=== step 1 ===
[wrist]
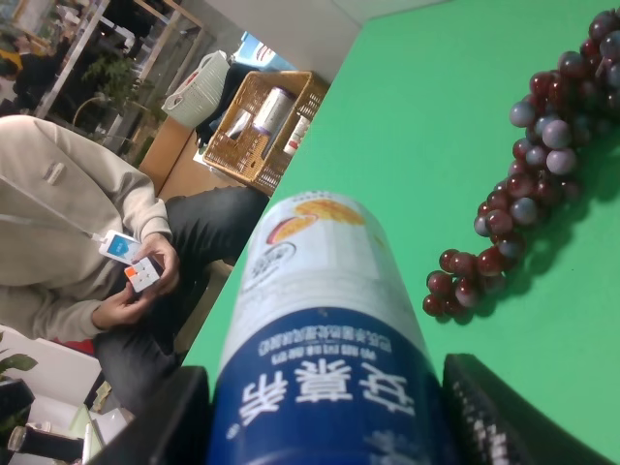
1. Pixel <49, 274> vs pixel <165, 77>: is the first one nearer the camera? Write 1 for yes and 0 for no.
1
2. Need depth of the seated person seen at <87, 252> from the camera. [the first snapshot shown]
approx. 122.1 centimetres
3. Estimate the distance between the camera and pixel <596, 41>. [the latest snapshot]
approx. 38.9 centimetres
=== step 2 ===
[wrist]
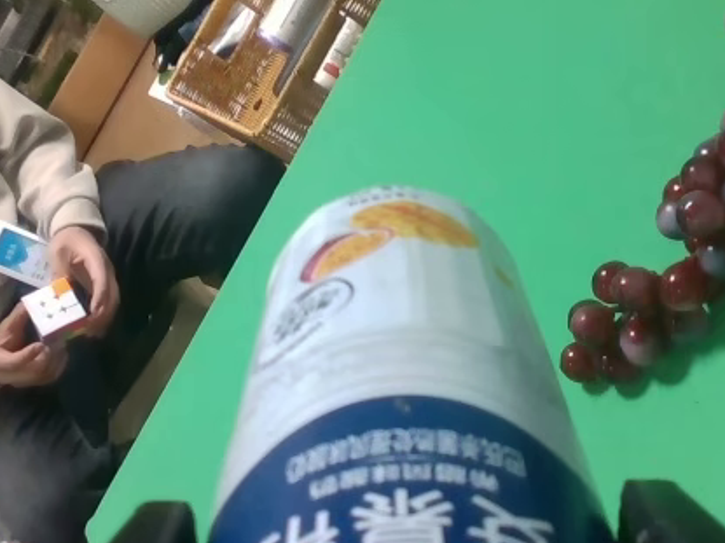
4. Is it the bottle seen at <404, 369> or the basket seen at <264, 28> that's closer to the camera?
the bottle
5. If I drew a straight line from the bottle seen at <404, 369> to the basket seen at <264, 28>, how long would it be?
approx. 122.0 centimetres
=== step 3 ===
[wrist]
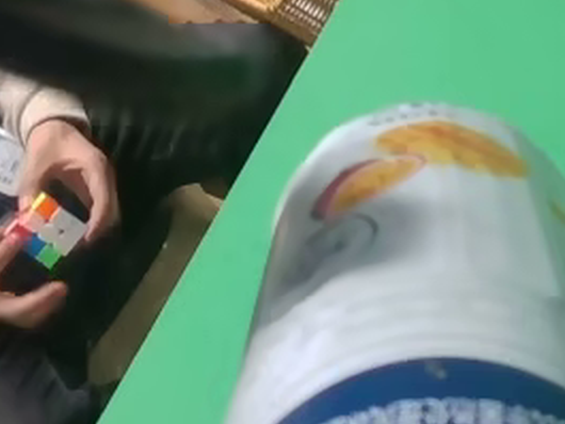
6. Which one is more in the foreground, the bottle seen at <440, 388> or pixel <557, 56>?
the bottle seen at <440, 388>
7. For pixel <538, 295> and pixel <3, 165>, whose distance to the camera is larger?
pixel <3, 165>
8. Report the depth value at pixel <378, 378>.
approx. 10.5 centimetres
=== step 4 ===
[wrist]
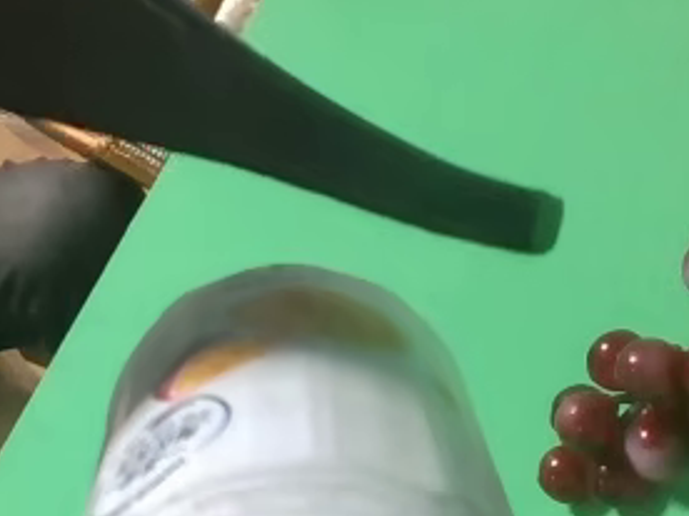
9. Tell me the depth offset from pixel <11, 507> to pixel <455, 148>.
approx. -12.1 centimetres
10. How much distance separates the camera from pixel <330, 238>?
approx. 61.8 centimetres
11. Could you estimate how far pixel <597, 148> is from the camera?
approx. 52.8 centimetres
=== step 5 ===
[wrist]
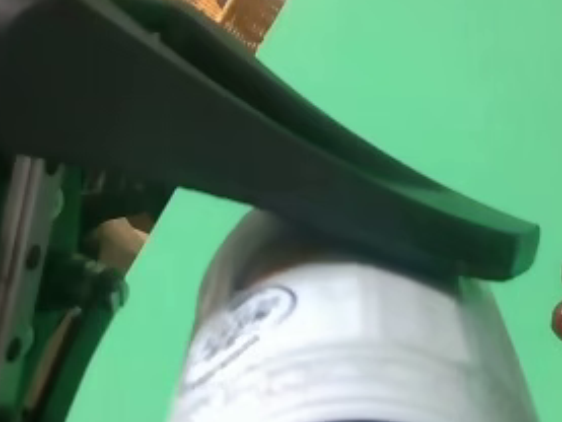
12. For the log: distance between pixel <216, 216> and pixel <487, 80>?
approx. 21.9 centimetres
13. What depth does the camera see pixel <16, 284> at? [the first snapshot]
approx. 116.5 centimetres
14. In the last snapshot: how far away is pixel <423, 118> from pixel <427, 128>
approx. 0.8 centimetres
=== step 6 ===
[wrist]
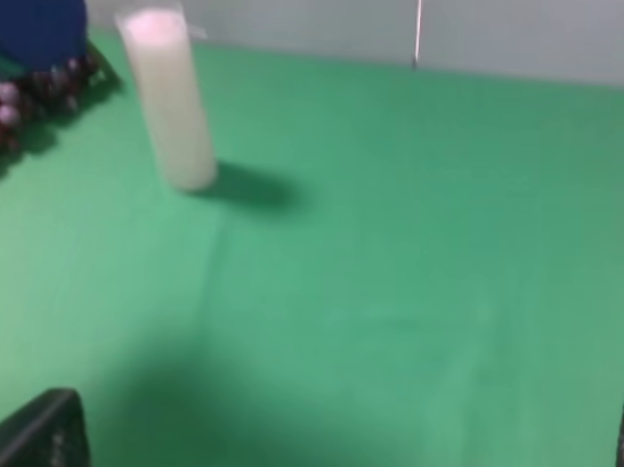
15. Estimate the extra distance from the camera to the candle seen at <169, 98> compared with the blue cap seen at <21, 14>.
approx. 26.5 centimetres
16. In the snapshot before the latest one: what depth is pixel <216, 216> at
approx. 72.7 centimetres
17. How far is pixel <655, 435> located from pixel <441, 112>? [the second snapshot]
approx. 28.1 centimetres
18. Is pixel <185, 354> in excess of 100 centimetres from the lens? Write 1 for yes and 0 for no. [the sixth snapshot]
0
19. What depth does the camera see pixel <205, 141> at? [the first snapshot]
approx. 149.0 centimetres
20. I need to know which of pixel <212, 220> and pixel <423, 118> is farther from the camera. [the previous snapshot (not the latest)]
pixel <212, 220>
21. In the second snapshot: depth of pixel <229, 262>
approx. 125.7 centimetres
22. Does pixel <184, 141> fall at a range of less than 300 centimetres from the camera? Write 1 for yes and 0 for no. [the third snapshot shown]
1
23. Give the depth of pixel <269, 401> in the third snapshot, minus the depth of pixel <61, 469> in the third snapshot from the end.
-58.1 centimetres
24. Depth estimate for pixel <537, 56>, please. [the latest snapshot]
approx. 69.4 centimetres
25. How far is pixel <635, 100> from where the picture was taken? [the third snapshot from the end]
approx. 52.7 centimetres
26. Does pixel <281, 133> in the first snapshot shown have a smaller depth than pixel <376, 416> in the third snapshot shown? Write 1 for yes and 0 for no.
0
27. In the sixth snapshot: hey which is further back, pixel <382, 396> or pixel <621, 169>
pixel <621, 169>
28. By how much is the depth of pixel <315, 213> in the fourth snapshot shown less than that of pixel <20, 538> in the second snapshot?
57.4 centimetres
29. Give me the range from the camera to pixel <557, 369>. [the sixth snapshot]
approx. 46.2 centimetres
